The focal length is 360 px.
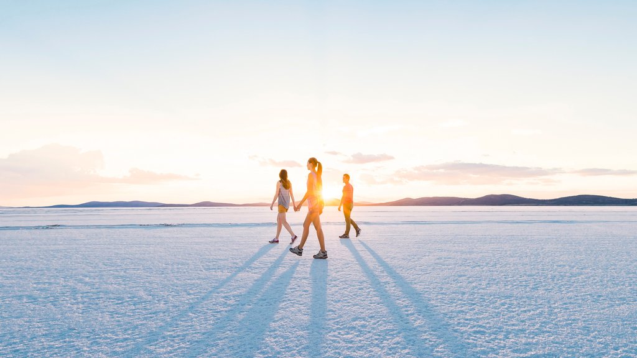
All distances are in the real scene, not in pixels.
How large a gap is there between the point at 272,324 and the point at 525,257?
22.4 ft

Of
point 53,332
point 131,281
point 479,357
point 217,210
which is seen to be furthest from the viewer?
point 217,210

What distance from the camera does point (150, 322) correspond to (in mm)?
3855

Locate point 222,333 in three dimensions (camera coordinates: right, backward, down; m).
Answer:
(-0.92, -3.47, 1.48)

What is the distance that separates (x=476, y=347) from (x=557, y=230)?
14.5 metres

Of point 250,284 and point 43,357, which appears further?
point 250,284

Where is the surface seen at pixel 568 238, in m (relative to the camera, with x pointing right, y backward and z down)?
(8.37, -12.12, 1.99)

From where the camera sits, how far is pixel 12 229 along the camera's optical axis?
1712 centimetres

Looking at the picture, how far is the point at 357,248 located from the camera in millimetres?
9523

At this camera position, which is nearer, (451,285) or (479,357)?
(479,357)

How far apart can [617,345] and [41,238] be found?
51.3ft

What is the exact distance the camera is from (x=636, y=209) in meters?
50.7

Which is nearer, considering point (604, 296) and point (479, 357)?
point (479, 357)

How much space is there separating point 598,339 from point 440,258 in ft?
14.6

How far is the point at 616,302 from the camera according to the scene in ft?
15.2

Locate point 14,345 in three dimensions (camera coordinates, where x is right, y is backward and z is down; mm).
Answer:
(-2769, -3297, 1522)

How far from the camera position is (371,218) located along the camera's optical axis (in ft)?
86.1

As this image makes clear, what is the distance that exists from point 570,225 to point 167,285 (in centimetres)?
1919

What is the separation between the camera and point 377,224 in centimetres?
1939

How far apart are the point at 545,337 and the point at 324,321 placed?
2.13 m

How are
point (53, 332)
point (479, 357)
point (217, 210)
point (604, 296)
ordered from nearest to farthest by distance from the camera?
1. point (479, 357)
2. point (53, 332)
3. point (604, 296)
4. point (217, 210)

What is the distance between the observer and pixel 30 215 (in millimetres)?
37625

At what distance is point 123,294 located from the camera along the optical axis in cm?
505
